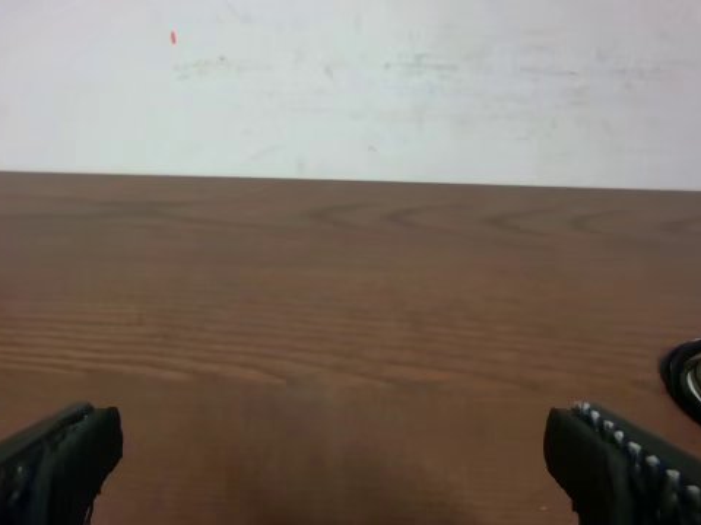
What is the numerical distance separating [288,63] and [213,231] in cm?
21.2

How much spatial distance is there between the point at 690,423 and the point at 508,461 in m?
0.128

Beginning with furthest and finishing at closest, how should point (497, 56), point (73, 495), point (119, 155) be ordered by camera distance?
1. point (119, 155)
2. point (497, 56)
3. point (73, 495)

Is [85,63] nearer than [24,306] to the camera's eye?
No

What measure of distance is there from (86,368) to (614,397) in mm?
360

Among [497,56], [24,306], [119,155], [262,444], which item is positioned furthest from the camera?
[119,155]

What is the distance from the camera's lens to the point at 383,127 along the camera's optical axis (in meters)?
0.576

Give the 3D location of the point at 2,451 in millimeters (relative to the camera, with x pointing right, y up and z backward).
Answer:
(-52, -28, -68)

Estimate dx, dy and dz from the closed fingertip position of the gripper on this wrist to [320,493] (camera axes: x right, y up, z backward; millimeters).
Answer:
(-13, -91, -160)

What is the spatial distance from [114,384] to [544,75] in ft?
1.754

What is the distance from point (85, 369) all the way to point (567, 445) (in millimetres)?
326

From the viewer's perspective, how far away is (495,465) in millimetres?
274

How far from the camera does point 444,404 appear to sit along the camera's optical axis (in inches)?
12.22

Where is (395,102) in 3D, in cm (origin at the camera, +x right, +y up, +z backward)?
(5.2, 18.9, -56.1)

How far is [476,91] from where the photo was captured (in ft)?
1.817

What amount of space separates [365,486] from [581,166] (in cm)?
50.7

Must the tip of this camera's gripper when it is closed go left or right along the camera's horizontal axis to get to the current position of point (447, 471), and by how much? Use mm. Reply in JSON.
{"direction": "right", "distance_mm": 59}

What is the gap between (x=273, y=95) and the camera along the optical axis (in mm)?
556

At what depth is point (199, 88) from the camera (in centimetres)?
55.2

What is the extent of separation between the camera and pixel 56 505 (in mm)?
73

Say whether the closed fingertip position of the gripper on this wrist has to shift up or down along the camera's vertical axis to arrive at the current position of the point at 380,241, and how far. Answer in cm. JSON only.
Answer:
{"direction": "up", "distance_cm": 5.5}

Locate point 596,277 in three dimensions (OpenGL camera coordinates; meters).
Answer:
(0.227, -0.014, -0.444)

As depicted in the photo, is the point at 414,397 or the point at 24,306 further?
the point at 24,306

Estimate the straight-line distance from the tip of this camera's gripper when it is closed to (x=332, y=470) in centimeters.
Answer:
19.1

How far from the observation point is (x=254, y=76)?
54.5 centimetres

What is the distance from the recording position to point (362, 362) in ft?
1.114

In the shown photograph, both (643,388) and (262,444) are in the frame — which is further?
(643,388)
